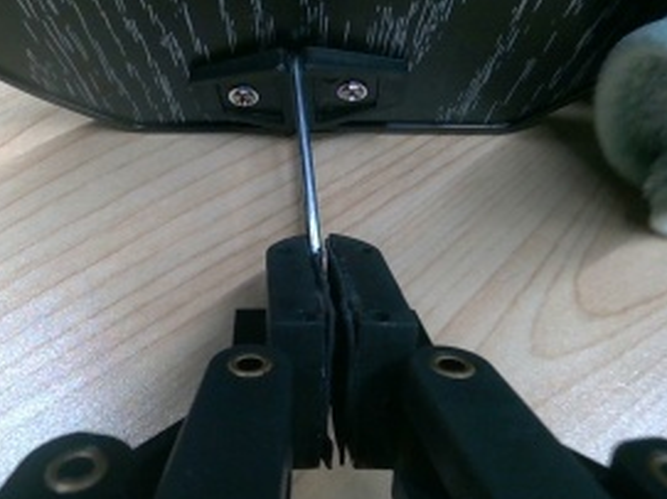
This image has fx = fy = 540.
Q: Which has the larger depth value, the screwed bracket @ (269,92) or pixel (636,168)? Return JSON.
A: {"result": "pixel (636,168)"}
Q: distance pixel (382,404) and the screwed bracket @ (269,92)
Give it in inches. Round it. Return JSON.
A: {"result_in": 2}
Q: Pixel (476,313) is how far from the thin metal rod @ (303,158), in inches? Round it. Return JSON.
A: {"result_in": 2}
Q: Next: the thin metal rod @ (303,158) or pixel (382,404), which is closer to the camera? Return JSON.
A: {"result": "pixel (382,404)"}
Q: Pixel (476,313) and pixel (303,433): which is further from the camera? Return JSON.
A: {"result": "pixel (476,313)"}
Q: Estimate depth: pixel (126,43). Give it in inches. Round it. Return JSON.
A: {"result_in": 3}
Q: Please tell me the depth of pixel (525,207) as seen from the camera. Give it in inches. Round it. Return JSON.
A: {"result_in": 5}
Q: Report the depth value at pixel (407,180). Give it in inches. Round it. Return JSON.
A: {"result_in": 5}
